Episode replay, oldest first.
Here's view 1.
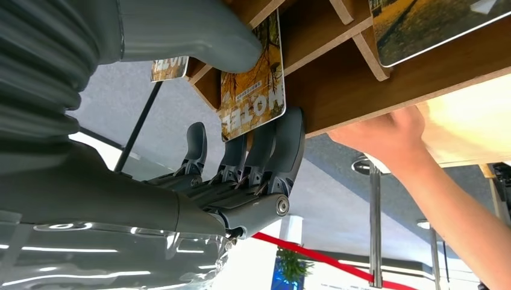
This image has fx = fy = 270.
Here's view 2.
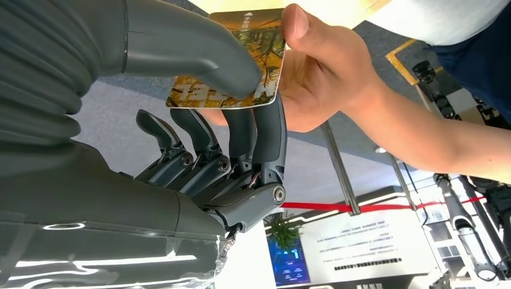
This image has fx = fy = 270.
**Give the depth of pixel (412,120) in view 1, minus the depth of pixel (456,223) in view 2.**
-117.0 centimeters

